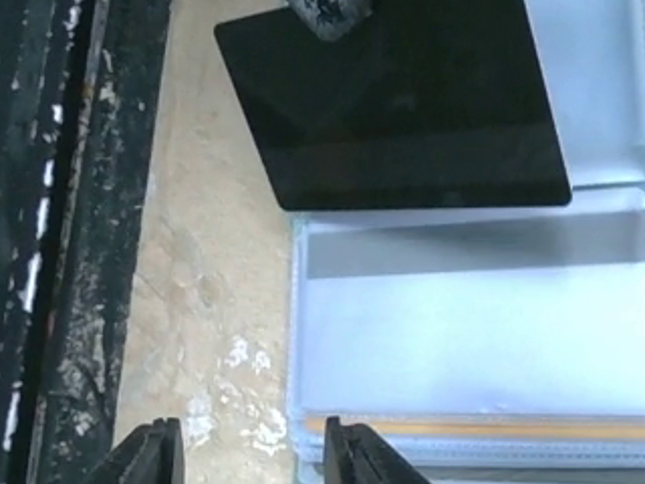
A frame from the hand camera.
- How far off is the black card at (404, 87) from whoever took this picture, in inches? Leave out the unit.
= 7.7
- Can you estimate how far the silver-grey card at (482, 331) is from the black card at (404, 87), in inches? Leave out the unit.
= 2.5
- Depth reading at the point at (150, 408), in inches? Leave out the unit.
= 10.5
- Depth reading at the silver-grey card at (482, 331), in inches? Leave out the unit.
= 8.6
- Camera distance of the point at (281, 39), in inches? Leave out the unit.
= 7.9
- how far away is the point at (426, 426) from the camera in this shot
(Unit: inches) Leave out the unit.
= 8.6
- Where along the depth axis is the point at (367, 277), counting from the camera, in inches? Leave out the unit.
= 9.2
